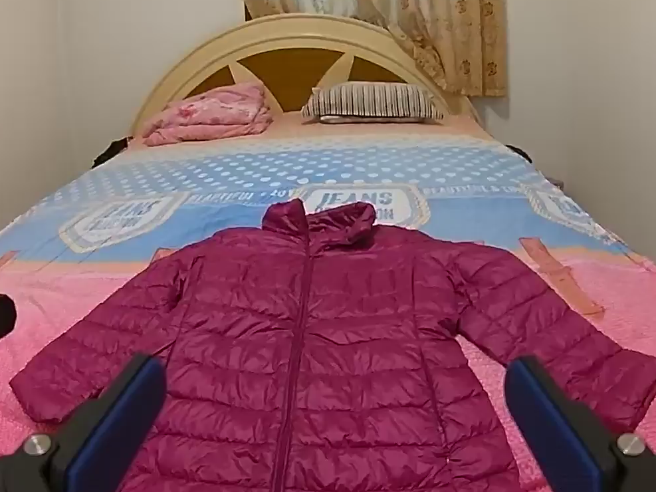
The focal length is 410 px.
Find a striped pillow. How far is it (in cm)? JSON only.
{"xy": [352, 101], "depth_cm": 178.5}
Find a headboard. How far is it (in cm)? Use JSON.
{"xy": [297, 53], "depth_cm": 196.7}
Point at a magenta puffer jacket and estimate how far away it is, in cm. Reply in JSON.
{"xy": [327, 416], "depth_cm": 38.6}
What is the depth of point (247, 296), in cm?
53.7
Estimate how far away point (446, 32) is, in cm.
184.7
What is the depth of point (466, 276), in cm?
57.3
